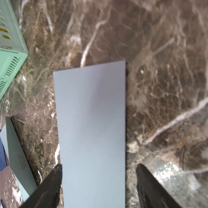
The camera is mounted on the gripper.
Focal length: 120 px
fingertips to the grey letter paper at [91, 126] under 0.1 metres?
yes

